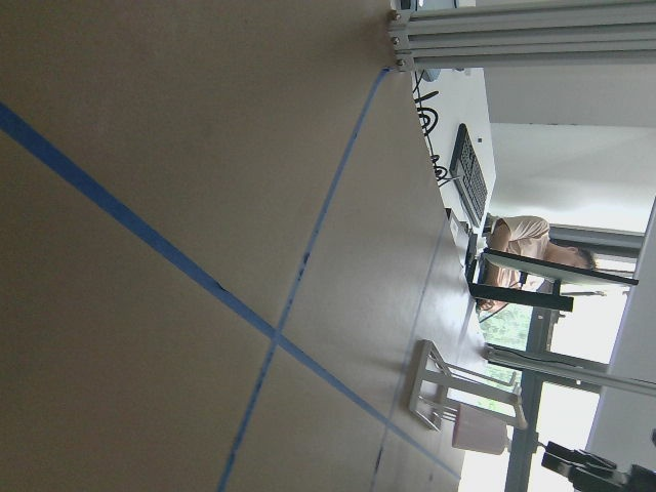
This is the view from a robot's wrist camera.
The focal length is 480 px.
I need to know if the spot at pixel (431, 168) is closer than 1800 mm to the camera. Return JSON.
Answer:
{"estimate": true}
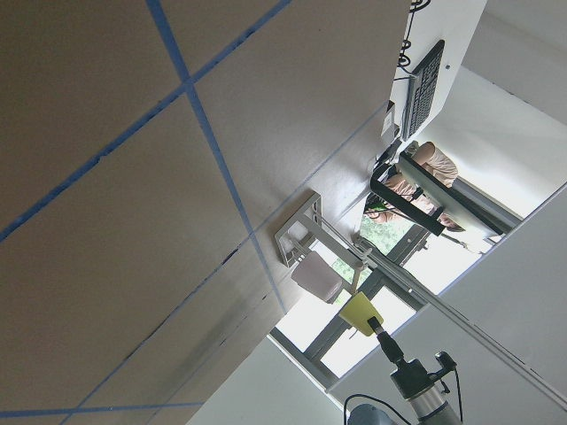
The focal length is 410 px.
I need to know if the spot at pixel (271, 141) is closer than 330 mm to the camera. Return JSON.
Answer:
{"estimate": false}
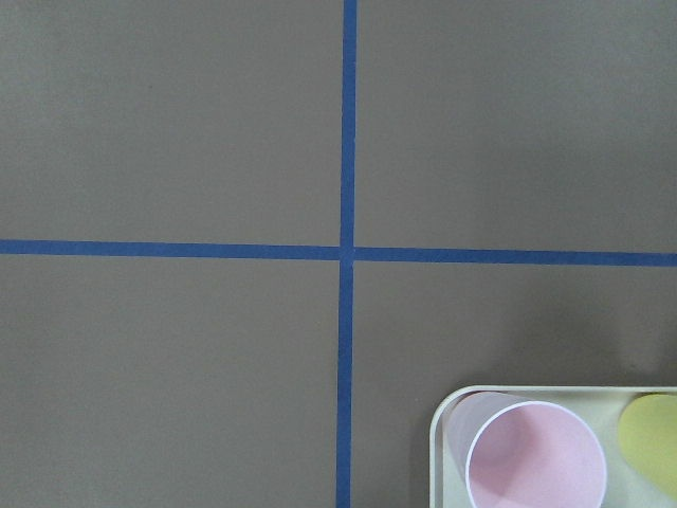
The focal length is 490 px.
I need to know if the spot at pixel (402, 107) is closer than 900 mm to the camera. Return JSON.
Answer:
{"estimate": true}
